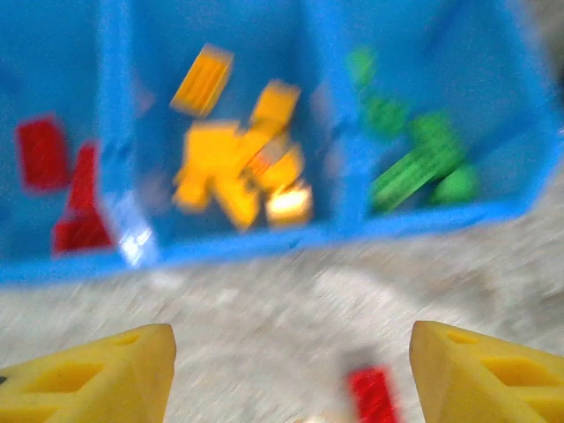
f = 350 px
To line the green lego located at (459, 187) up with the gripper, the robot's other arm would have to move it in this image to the left.
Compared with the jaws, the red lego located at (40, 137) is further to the left in the image.
